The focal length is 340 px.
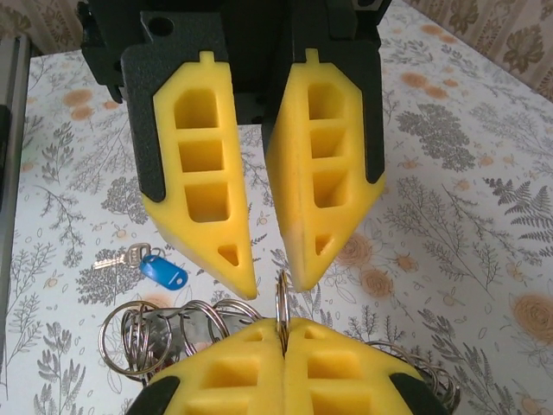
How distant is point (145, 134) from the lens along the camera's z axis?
0.082 meters

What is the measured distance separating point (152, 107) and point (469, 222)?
0.357 metres

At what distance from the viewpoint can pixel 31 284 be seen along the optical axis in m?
0.304

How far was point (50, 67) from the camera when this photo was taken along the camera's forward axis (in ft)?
1.714

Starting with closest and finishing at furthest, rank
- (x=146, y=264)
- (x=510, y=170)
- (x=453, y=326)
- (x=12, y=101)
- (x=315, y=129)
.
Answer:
1. (x=315, y=129)
2. (x=453, y=326)
3. (x=146, y=264)
4. (x=510, y=170)
5. (x=12, y=101)

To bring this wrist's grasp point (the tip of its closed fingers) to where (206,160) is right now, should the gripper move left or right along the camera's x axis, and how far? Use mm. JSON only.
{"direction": "left", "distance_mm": 21}

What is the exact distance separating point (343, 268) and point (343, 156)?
0.782 ft

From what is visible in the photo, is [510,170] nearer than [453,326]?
No

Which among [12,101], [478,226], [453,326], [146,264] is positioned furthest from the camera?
[12,101]

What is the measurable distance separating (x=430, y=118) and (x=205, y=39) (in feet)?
1.445

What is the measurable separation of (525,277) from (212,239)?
0.343m

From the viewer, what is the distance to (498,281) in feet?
1.022

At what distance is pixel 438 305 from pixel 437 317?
1.1cm

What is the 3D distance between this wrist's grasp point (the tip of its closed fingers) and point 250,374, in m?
0.023

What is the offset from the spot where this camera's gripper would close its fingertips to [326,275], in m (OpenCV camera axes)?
(0.043, 0.028, 0.220)

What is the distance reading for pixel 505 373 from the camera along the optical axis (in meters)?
0.263

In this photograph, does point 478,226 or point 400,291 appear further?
point 478,226

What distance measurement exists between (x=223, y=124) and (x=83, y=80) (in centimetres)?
52.9

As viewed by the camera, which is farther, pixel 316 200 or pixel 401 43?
pixel 401 43

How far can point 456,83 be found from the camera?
0.509 m

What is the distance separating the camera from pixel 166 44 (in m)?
0.084

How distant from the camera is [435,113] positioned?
18.26 inches

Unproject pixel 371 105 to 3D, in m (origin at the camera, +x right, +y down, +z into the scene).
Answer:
(0.026, -0.029, 0.096)

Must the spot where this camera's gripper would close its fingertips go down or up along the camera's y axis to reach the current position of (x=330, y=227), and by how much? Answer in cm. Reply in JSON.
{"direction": "up", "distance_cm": 3.0}

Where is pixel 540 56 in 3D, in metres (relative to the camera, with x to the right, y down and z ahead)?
(0.403, -0.232, 0.515)

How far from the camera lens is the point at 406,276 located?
0.314 metres

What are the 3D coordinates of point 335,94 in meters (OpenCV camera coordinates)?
(0.016, -0.032, 0.095)
